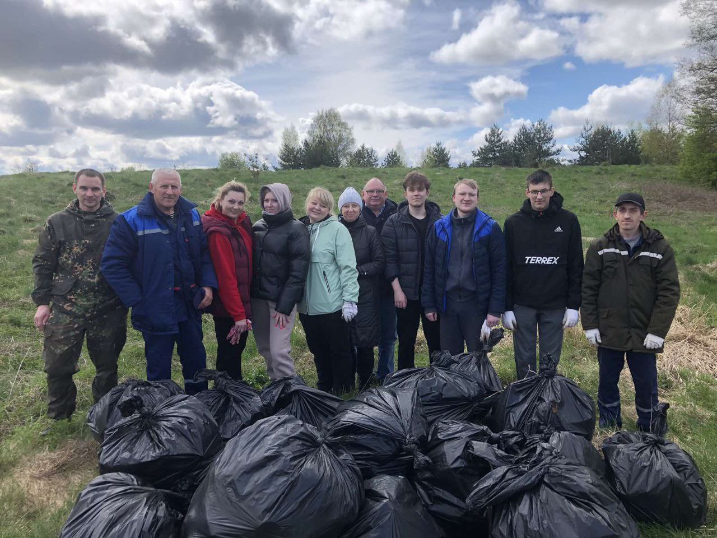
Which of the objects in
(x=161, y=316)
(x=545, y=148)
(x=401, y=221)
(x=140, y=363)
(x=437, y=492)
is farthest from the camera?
(x=545, y=148)

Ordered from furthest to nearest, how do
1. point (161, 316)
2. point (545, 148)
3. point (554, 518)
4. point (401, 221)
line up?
1. point (545, 148)
2. point (401, 221)
3. point (161, 316)
4. point (554, 518)

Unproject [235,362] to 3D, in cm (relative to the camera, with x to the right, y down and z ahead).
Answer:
(-105, 80, 376)

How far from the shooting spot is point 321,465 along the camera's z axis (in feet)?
5.60

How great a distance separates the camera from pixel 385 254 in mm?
3889

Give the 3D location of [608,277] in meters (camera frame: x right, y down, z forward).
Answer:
(1.81, 0.06, 3.18)

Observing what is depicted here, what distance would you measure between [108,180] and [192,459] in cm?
1522

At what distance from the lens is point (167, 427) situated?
2.14 meters

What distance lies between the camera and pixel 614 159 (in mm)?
27812

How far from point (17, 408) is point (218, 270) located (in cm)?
222

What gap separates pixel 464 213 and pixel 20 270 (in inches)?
302

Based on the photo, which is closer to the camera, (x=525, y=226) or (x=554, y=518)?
(x=554, y=518)

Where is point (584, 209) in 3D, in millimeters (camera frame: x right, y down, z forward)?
(7264, -1917, 14141)

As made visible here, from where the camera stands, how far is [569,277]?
3.45 m

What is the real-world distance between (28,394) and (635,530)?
4590 mm

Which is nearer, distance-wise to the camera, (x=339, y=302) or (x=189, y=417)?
(x=189, y=417)

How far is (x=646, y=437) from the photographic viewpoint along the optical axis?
231 centimetres

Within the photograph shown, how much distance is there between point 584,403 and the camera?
258cm

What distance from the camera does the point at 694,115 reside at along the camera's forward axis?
1834 centimetres

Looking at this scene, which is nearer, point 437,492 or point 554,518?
point 554,518

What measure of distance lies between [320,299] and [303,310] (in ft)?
0.69

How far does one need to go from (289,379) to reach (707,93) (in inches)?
857

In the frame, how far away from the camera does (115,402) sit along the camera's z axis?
2.78 meters
